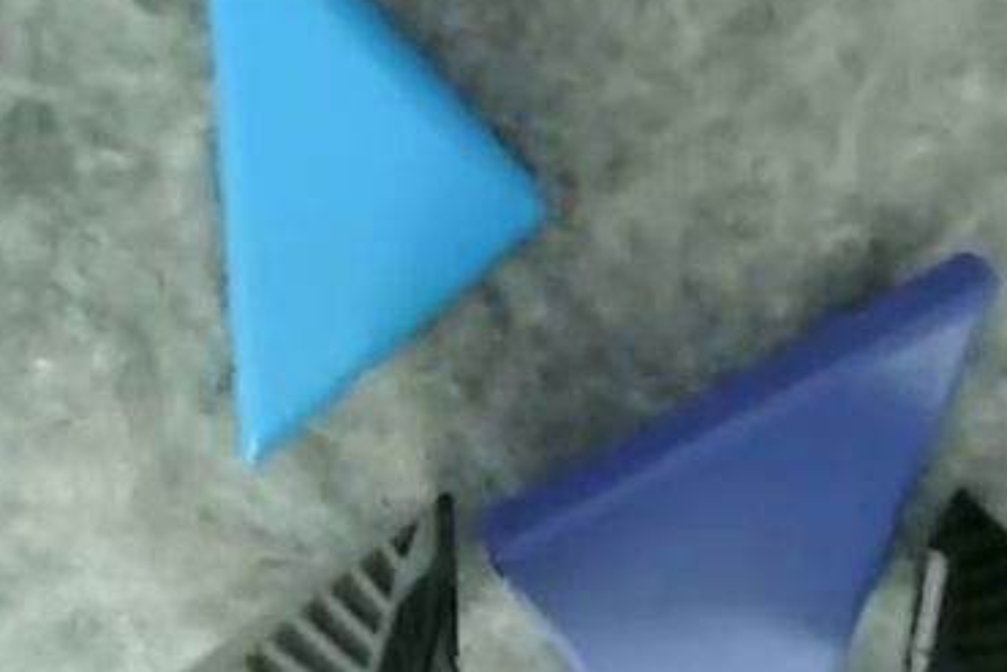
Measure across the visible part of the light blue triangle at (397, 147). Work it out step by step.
Actual size ~ 2.1 cm
Opposite edges: (218, 160), (495, 141)
Size in the image = sqrt((495 - 218)**2 + (160 - 141)**2) = 278 px
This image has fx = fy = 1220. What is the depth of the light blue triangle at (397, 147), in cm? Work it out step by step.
Distance = focal length * actual size / size in the image = 1220 * 2.1 / 278 = 9.2 cm
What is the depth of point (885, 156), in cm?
10.4
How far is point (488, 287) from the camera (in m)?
0.107
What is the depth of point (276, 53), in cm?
9.0
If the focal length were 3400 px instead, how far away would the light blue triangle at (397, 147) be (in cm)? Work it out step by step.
Distance = focal length * actual size / size in the image = 3400 * 2.1 / 278 = 25.7 cm
